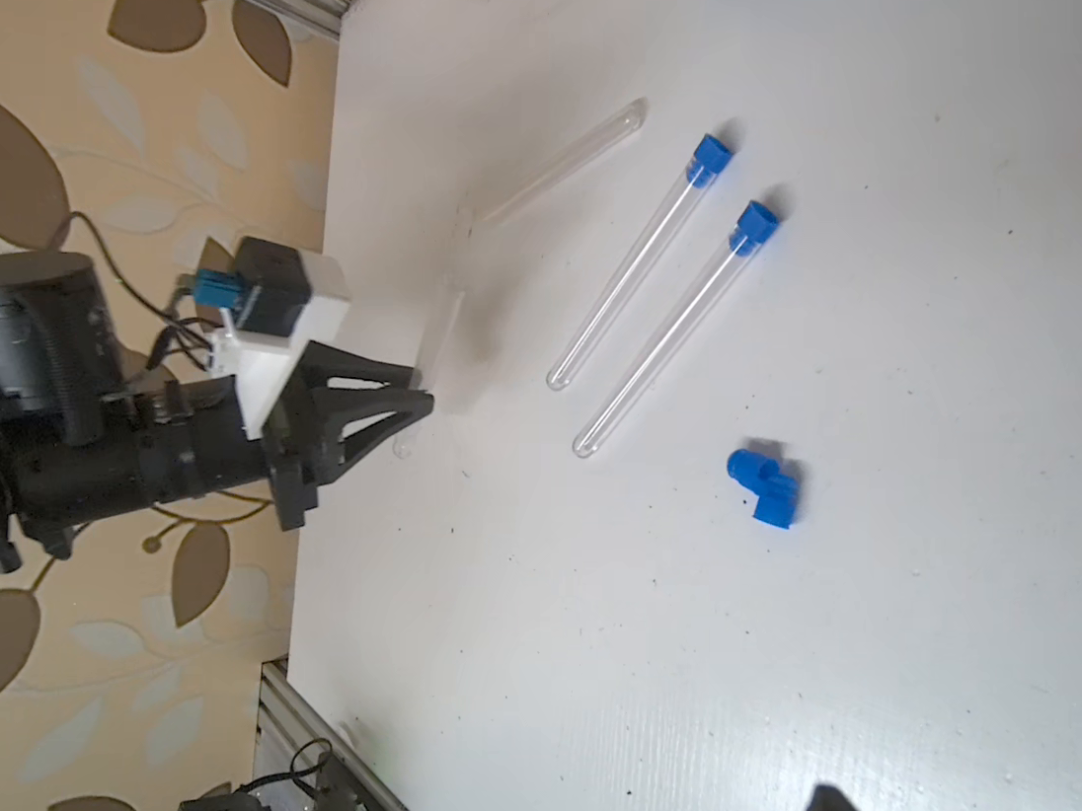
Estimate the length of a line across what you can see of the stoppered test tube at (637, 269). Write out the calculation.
Actual size ≈ 15.6 cm
Opposite edges: (558, 389), (721, 142)
Apparent size = sqrt((721 - 558)^2 + (389 - 142)^2) = 296 px
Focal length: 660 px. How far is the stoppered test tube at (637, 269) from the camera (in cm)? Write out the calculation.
Depth = focal length * actual size / apparent size = 660 * 15.6 / 296 = 34.8 cm
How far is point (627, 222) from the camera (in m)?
0.376
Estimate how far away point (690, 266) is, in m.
0.339
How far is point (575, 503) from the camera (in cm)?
39.4
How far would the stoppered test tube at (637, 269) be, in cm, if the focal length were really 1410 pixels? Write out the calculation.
Depth = focal length * actual size / apparent size = 1410 * 15.6 / 296 = 74.3 cm
